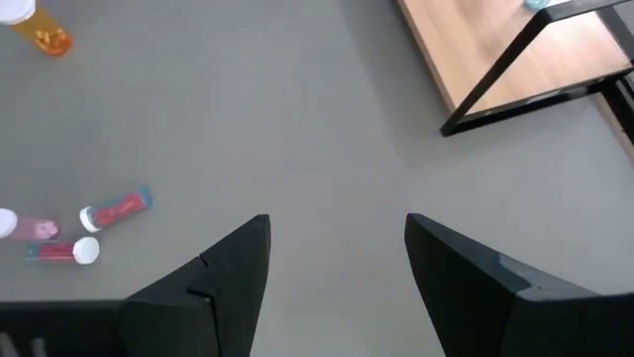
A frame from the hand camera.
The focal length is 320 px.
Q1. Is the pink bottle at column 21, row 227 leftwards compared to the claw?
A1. yes

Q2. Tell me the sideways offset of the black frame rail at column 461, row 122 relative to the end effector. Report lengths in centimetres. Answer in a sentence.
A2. The arm's lateral step to align the jaws with the black frame rail at column 461, row 122 is 14.4 centimetres to the right.

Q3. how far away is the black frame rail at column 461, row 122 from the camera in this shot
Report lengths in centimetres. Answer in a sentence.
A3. From where the picture was taken, the black frame rail at column 461, row 122 is about 34.1 centimetres away.

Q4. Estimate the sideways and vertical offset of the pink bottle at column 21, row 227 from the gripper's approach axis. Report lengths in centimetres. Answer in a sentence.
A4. The sideways and vertical offset from the gripper's axis to the pink bottle at column 21, row 227 is 29.0 centimetres to the left and 9.6 centimetres down.

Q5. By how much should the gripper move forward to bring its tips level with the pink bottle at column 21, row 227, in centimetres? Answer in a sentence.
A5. Ignoring sideways offset, the pink bottle at column 21, row 227 is ahead of the fingertips along the tool axis by 17.1 centimetres.

